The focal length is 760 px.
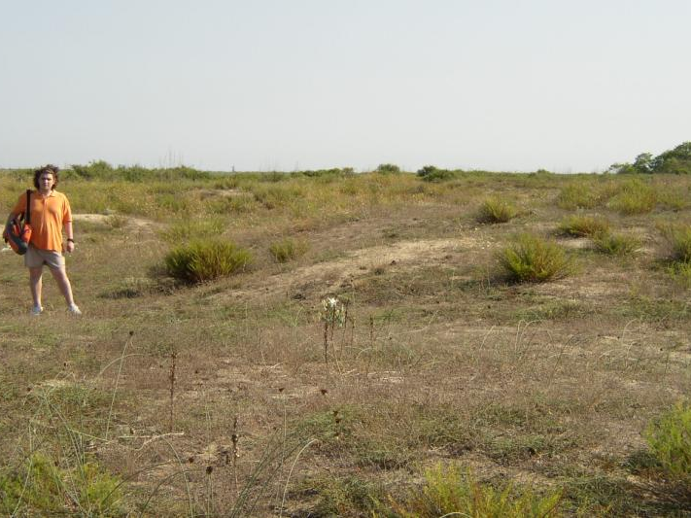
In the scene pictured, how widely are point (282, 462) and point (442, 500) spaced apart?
0.80 metres

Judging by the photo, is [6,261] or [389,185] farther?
[389,185]

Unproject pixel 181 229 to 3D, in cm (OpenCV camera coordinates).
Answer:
(-294, -52, 1355)

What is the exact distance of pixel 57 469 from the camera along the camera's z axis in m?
3.51

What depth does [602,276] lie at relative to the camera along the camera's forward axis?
918 centimetres

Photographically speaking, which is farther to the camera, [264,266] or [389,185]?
[389,185]

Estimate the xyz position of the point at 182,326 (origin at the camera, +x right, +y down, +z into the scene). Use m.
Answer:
(-1.57, 0.65, 7.28)

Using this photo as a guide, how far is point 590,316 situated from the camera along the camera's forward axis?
25.0ft

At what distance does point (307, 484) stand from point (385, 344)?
268 cm

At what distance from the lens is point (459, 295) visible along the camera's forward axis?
8826 mm

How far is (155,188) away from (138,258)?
1189 cm

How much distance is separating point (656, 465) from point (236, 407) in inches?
92.1

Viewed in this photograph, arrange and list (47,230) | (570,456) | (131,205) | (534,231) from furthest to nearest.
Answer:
(131,205)
(534,231)
(47,230)
(570,456)

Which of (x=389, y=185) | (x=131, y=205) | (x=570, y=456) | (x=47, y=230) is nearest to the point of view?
(x=570, y=456)

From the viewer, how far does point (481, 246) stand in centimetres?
1097

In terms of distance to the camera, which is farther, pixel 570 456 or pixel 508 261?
pixel 508 261

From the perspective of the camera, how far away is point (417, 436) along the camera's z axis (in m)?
3.93

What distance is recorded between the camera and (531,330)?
705 centimetres

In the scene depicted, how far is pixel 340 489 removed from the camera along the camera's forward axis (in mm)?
3385

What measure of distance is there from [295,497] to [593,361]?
3080 millimetres

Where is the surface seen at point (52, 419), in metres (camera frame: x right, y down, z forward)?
(-1.51, 0.83, 3.90)

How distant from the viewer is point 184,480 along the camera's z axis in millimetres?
3540

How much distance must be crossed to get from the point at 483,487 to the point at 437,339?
3.30 metres
